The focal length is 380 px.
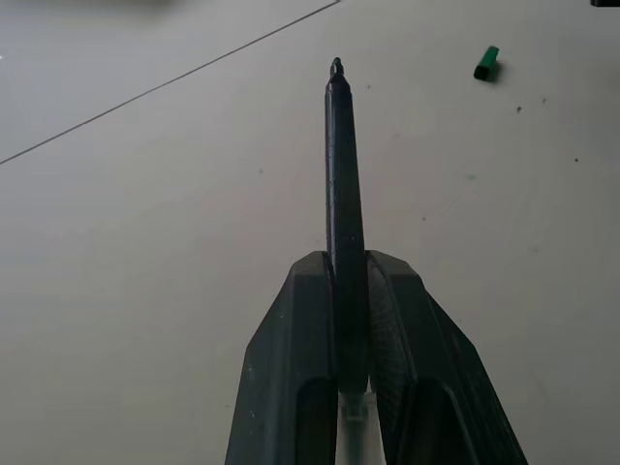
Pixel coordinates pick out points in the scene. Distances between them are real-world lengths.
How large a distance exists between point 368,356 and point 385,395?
0.042ft

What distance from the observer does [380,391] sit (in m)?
0.073

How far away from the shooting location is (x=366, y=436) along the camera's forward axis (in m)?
0.091

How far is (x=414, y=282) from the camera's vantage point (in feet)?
0.244

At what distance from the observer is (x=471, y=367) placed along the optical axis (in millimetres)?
62

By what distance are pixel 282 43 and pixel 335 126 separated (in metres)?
0.201

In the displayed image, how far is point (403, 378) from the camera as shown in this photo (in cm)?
6.0

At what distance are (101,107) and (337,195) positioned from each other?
0.218m

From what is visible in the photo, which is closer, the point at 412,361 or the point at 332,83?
the point at 412,361

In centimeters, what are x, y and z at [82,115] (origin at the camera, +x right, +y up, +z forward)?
(-14.6, 7.6, 24.3)

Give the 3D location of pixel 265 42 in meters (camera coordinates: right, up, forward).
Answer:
(-0.032, 0.140, 0.277)

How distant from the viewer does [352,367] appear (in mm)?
81

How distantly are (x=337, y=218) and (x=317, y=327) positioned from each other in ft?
0.120

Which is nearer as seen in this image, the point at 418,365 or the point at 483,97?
the point at 418,365

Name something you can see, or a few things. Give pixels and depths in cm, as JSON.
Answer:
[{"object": "slim dark green-black marker", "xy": [343, 208], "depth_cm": 9.6}]

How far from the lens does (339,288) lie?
0.285 feet

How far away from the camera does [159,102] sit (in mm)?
245
